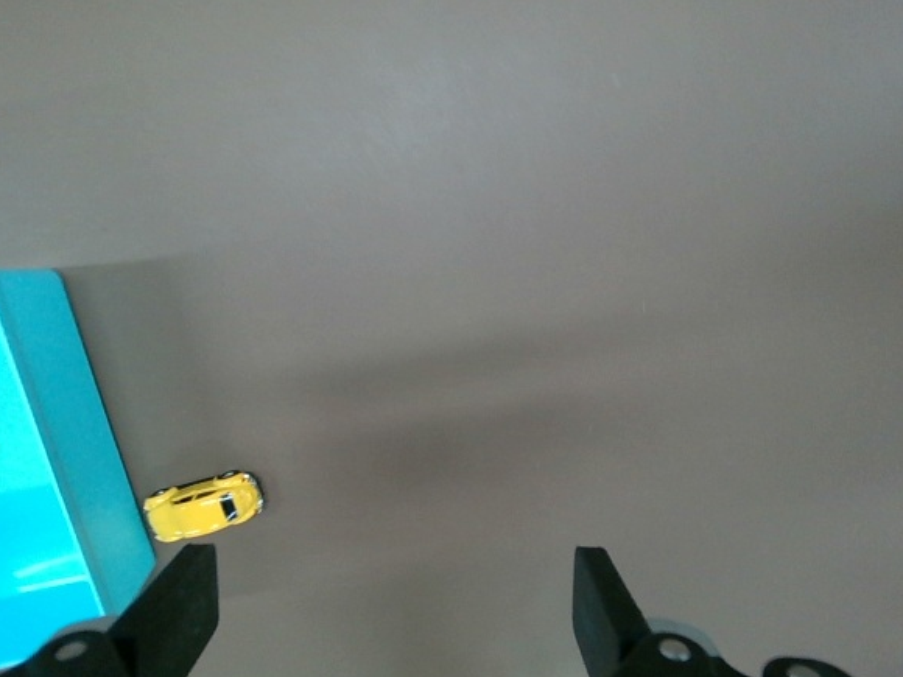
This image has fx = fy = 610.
Q: How much reach is still needed along the approach axis to get level with the yellow beetle car?
A. 37 centimeters
B. 26 centimeters
A: A
Q: Which direction and how far sideways to align the fingertips with the yellow beetle car?
A. 20 centimeters left
B. 20 centimeters right
A: A
